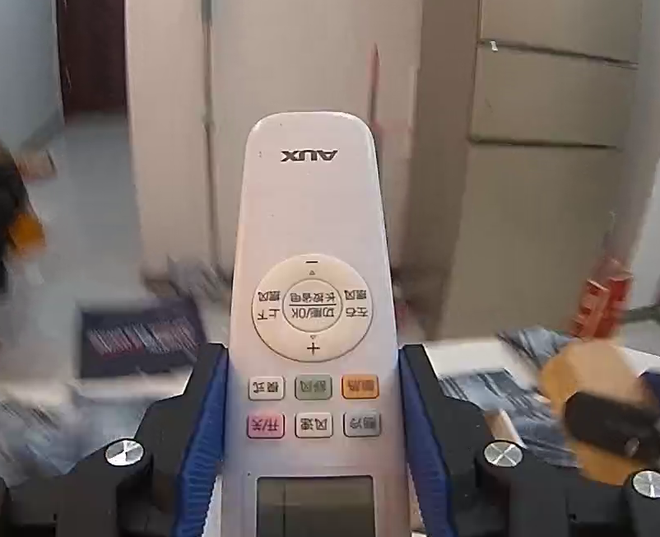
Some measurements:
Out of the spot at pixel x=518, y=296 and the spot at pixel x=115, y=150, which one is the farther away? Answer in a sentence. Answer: In this photo, of the spot at pixel x=518, y=296 and the spot at pixel x=115, y=150, the more distant one is the spot at pixel x=115, y=150.
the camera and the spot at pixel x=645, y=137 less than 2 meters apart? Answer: Yes
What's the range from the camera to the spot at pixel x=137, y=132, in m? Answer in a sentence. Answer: The depth of the spot at pixel x=137, y=132 is 1.53 meters.
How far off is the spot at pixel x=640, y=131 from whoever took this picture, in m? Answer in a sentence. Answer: Relative to the camera, the spot at pixel x=640, y=131 sits at a depth of 1.47 meters.
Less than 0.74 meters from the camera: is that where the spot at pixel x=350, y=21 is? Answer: No
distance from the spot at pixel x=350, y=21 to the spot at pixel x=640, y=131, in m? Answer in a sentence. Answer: Between the spot at pixel x=350, y=21 and the spot at pixel x=640, y=131, the distance is 1.07 meters.
